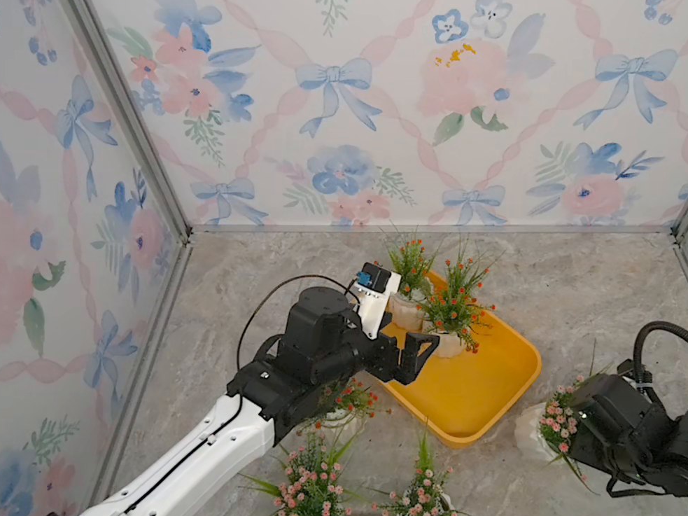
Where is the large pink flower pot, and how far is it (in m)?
(311, 500), 0.693 m
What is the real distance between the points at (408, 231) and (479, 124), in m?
0.30
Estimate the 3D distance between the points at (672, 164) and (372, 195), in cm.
65.7
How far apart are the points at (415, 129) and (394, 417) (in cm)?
57.0
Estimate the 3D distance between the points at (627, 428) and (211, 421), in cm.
42.8
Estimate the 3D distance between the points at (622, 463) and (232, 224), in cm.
99.3
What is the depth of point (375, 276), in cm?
65.7
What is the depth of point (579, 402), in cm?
57.7
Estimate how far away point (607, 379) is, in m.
0.57
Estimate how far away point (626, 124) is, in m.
1.05
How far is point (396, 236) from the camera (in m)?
1.21
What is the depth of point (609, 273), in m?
1.16
